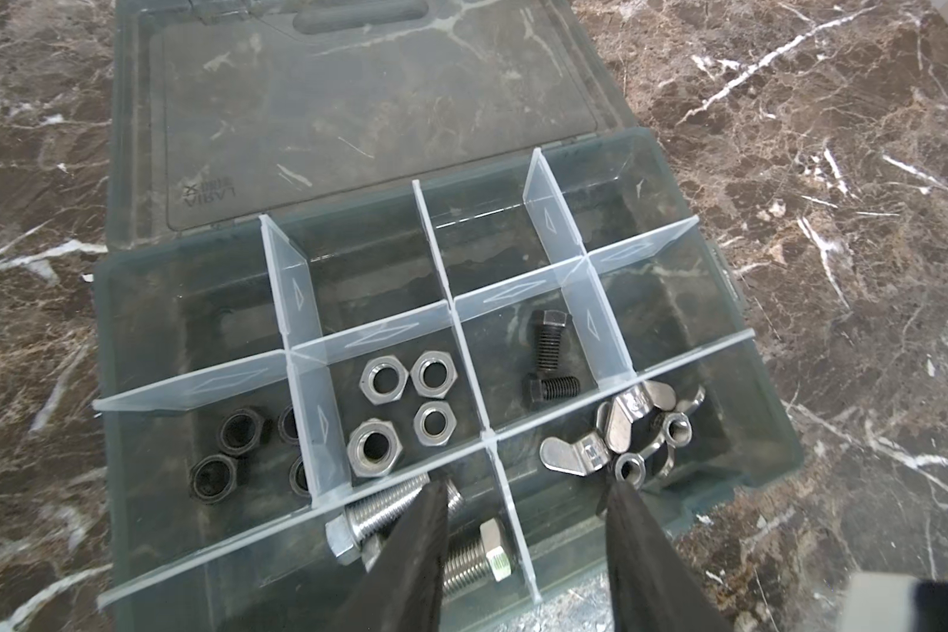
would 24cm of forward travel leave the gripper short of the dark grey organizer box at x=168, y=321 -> nope
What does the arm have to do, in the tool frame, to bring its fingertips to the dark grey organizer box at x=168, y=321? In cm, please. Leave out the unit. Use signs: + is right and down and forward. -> [-19.1, 2.6, 12.2]
